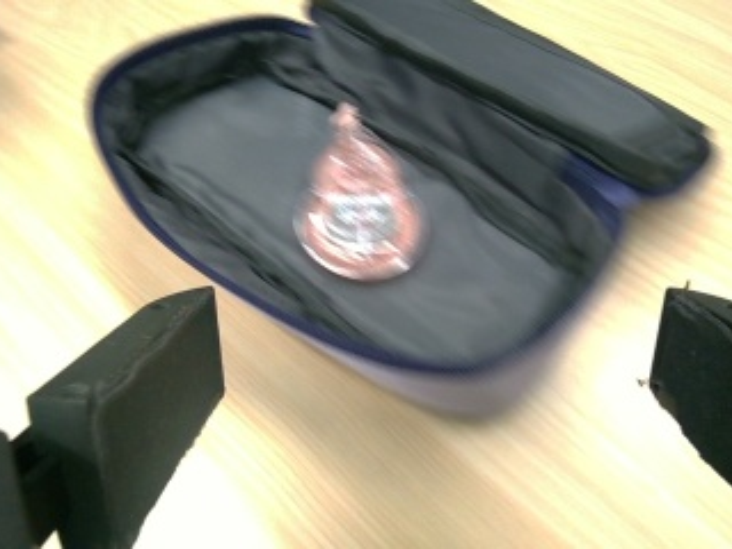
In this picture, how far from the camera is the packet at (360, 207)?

Approximately 22 centimetres.

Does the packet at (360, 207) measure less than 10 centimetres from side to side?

yes

